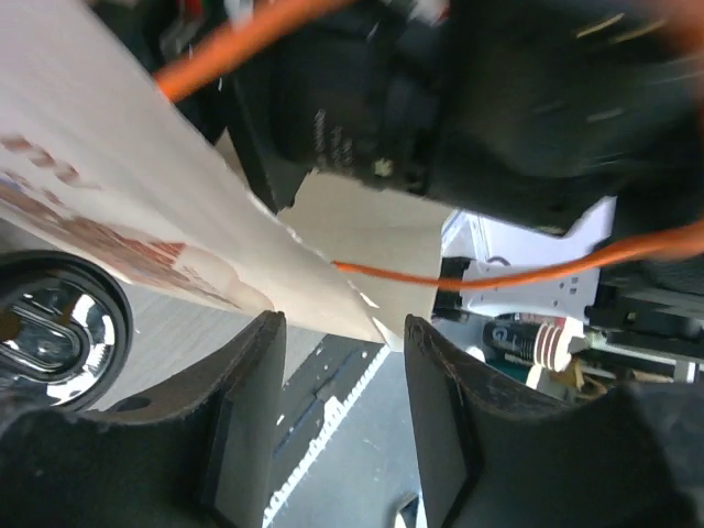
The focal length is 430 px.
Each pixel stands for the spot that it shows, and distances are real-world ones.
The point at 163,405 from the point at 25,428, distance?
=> 36 millimeters
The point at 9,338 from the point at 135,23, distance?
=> 164 millimeters
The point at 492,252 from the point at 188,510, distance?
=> 929 millimeters
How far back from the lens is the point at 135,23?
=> 103 millimeters
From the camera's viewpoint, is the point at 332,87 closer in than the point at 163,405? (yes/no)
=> no
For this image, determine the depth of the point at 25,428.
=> 35 millimeters
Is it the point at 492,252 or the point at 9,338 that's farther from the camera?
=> the point at 492,252
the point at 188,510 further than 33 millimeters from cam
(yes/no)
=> yes
